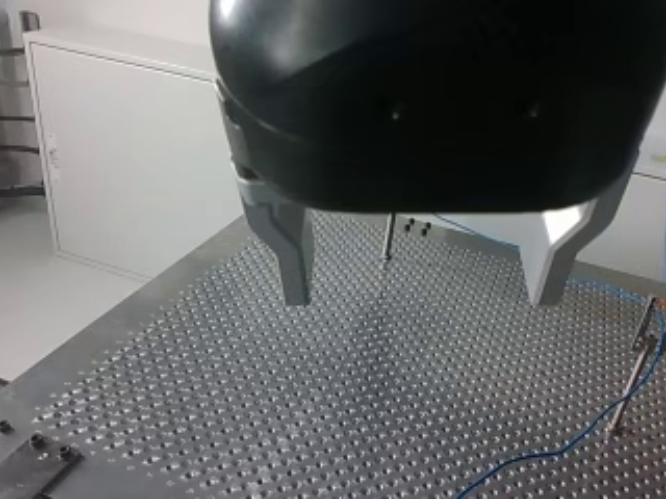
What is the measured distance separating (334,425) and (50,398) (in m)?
0.279

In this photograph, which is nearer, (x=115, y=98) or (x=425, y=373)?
(x=425, y=373)

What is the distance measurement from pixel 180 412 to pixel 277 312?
205mm

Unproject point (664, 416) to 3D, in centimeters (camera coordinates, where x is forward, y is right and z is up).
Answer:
(69.3, 37.6, -19.0)

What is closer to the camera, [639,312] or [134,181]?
[639,312]

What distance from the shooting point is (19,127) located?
2.240 meters

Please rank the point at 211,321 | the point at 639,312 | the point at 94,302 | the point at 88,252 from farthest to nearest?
the point at 88,252, the point at 94,302, the point at 639,312, the point at 211,321

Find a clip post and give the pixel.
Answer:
[633, 375]

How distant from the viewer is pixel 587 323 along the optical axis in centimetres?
85.4

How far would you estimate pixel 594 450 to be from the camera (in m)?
0.636

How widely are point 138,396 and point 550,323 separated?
533mm

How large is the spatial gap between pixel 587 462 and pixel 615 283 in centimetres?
41.7

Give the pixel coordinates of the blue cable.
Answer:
(569, 445)

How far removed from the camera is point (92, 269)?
2.136 meters

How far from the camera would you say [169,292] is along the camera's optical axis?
0.823 m

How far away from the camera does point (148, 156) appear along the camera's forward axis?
185.6cm

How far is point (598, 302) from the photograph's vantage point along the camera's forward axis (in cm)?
90.7

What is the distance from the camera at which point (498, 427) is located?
654 mm

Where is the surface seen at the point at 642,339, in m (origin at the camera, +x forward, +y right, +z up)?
(0.616, 0.309, -0.091)
